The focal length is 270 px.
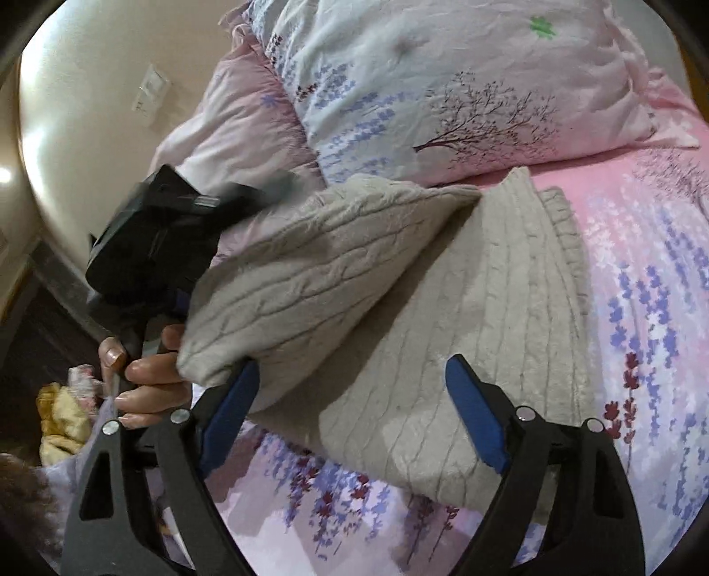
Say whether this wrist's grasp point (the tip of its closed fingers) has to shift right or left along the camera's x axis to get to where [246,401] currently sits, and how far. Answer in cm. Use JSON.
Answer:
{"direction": "left", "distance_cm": 4.2}

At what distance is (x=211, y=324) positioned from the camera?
0.100 meters

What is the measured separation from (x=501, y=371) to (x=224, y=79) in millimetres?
451

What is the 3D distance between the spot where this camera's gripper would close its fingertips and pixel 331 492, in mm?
86

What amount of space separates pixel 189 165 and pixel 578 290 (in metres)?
0.504

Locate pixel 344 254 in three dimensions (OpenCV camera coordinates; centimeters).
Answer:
(-0.4, -1.6, 12.1)

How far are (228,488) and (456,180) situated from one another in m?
0.356

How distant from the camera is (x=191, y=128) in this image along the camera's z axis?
319mm

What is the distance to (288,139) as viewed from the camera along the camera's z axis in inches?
12.61

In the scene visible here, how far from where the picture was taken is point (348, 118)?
238 millimetres

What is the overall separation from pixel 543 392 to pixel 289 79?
0.375m

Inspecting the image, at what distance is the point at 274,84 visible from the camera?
0.288m

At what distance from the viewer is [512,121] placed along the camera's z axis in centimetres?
16.4

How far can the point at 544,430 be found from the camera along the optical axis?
2.24 inches

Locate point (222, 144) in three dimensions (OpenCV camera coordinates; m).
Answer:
(-0.186, -0.206, 0.313)

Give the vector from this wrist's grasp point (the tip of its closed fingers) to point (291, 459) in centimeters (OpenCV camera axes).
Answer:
(-4.5, 8.4, 3.4)

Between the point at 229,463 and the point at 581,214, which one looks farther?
the point at 229,463

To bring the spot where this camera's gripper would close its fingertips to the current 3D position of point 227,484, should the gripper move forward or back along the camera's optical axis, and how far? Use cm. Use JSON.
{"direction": "forward", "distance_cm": 4.4}

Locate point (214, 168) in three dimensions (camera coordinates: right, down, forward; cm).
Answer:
(-20.4, -17.9, 33.4)

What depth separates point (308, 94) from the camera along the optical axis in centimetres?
25.4

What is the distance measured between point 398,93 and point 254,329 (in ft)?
0.736

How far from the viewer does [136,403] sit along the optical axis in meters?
0.110

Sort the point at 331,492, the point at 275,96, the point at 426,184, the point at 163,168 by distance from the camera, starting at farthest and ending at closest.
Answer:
the point at 275,96, the point at 426,184, the point at 163,168, the point at 331,492

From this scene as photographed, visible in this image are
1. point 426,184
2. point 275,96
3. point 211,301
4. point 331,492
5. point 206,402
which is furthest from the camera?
point 275,96

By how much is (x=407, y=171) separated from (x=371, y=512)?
277mm

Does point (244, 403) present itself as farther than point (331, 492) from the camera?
No

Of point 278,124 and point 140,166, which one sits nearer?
point 278,124
